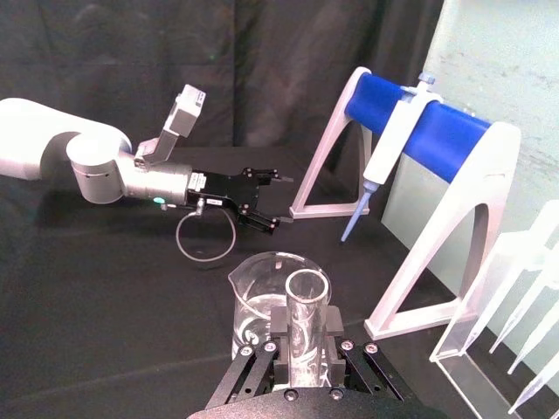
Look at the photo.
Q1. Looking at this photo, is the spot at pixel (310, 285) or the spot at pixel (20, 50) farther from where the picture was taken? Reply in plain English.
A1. Of the spot at pixel (310, 285) and the spot at pixel (20, 50), the more distant from the viewpoint is the spot at pixel (20, 50).

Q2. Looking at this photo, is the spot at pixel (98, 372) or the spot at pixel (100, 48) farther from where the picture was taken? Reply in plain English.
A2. Of the spot at pixel (98, 372) and the spot at pixel (100, 48), the more distant from the viewpoint is the spot at pixel (100, 48).

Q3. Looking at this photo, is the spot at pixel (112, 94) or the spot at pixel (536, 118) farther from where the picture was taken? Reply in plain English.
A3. Of the spot at pixel (112, 94) and the spot at pixel (536, 118), the more distant from the viewpoint is the spot at pixel (112, 94).

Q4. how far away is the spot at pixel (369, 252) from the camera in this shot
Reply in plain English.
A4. Along the camera's viewing axis, the spot at pixel (369, 252) is 23.7 inches out.

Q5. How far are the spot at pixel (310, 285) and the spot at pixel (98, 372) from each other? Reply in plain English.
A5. The segment joining the spot at pixel (310, 285) and the spot at pixel (98, 372) has a length of 12.8 inches.

